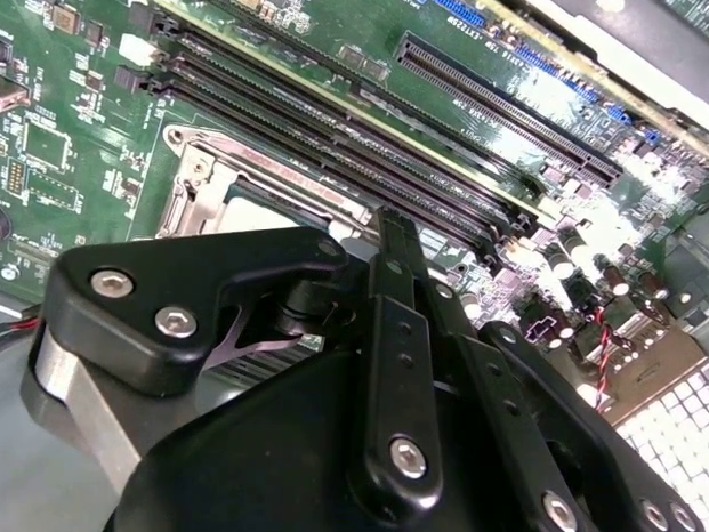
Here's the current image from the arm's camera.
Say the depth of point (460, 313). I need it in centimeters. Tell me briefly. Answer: I'd say 11.9 centimeters.
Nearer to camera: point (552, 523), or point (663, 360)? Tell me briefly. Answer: Point (552, 523) is closer.
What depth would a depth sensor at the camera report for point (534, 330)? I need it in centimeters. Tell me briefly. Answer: 19.5 centimeters or so.
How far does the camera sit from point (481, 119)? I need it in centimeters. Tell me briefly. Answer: Roughly 15.9 centimeters from the viewpoint.
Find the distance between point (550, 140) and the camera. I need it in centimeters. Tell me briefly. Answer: It's about 15.6 centimeters away.
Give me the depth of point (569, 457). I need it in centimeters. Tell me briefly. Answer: Close to 9.5 centimeters.
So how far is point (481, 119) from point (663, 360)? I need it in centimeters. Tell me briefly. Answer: roughly 12.3 centimeters
